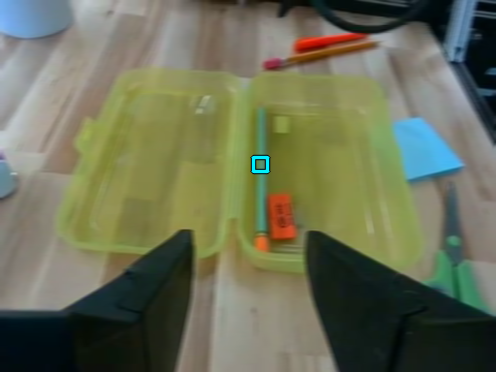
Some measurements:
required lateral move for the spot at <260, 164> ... Right
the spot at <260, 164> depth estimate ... 12.9 inches
